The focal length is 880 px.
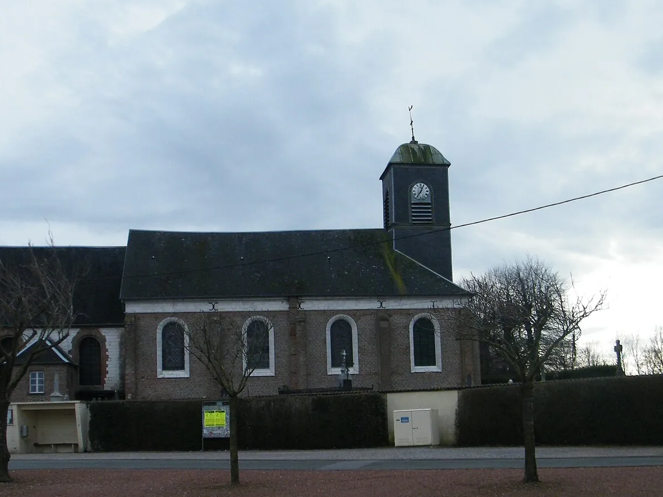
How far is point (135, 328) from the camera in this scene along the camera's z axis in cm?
4364

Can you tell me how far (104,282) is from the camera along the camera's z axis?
48.2 metres

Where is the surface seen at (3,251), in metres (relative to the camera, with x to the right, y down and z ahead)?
(-17.83, 0.18, 47.21)

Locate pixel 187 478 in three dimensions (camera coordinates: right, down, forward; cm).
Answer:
(-289, 461, 1734)

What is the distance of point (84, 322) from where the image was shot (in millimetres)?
45700

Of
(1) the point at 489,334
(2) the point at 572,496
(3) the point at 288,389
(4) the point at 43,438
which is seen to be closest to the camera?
(2) the point at 572,496

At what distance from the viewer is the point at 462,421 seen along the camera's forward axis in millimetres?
29026

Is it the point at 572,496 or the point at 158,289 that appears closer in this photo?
the point at 572,496

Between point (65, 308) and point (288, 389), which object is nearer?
point (65, 308)

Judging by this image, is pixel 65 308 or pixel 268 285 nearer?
pixel 65 308

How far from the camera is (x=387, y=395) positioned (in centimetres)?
3081

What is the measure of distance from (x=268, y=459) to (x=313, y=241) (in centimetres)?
2575

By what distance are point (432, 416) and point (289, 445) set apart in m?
5.24

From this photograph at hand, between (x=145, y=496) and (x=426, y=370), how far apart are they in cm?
3266

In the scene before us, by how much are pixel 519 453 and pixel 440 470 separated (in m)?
6.79

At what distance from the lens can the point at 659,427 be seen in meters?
25.3

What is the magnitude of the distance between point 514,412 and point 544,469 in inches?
437

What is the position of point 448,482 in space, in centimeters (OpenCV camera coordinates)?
(198, 399, 1483)

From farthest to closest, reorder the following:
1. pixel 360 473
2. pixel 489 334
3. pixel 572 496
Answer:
1. pixel 489 334
2. pixel 360 473
3. pixel 572 496

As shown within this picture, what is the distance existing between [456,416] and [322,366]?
1648 cm

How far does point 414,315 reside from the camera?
4580 centimetres

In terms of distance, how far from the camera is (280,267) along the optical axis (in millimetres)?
47071

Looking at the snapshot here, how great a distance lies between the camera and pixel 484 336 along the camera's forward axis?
32.0m
